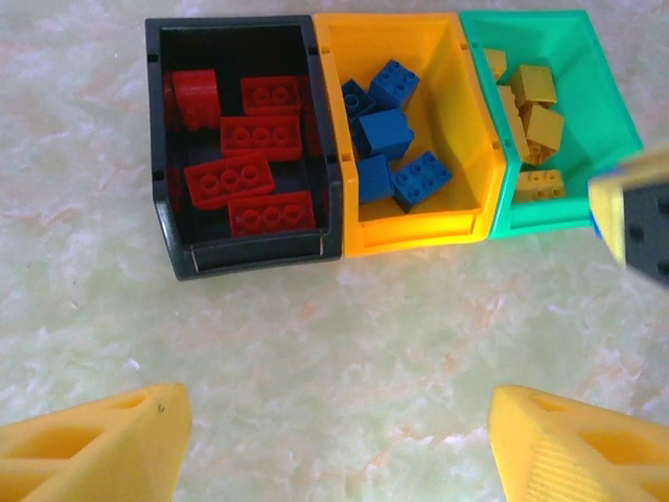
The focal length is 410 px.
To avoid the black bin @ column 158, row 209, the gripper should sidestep right.
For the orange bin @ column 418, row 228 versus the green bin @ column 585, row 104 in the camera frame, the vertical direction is down.
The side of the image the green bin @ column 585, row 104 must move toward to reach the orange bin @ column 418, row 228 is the left.
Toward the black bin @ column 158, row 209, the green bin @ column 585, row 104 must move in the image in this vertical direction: down.
